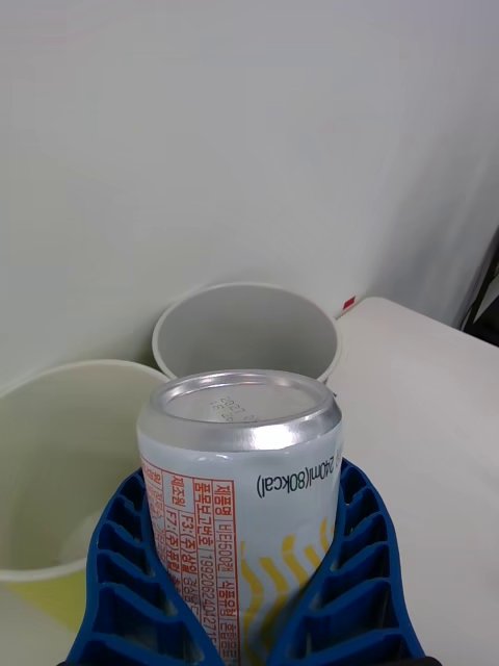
Q1. The spot at 423,197 from the light green bin @ 62,417, distance (inches)?
A1. Approx. 30 inches.

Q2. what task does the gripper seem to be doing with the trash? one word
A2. sorting

Q3. Which of the light green bin @ 62,417 and the gray bin @ 247,329 is at the greater distance from the camera?
A3. The gray bin.

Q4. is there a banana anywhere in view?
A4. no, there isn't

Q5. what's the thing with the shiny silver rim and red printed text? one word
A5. can

